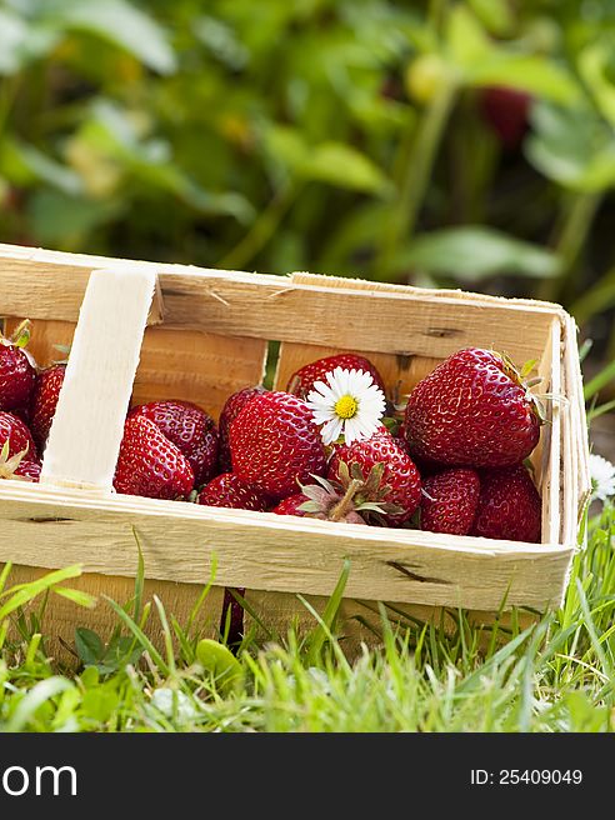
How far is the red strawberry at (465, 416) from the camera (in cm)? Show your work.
Endpoints: (404, 419), (544, 419)
True size ≈ 4.5 cm
Size in the image = 544 - 404 = 140 px
Focal length ≈ 3410 px
Distance = focal length × true size / size in the image = 3410 × 4.5 / 140 = 109.6 cm
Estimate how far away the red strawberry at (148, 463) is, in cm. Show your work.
Endpoints: (144, 416), (144, 497)
True size ≈ 2.6 cm
Size in the image = 497 - 416 = 81 px
Distance = focal length × true size / size in the image = 3410 × 2.6 / 81 = 109.5 cm
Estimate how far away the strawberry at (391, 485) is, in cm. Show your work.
Endpoints: (336, 447), (417, 510)
True size ≈ 3.3 cm
Size in the image = √((417 - 336)² + (510 - 447)²) = 103 px
Distance = focal length × true size / size in the image = 3410 × 3.3 / 103 = 109.3 cm
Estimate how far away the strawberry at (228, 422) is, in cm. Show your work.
Endpoints: (261, 385), (221, 470)
True size ≈ 3.1 cm
Size in the image = √((261 - 221)² + (470 - 385)²) = 94 px
Distance = focal length × true size / size in the image = 3410 × 3.1 / 94 = 112.5 cm
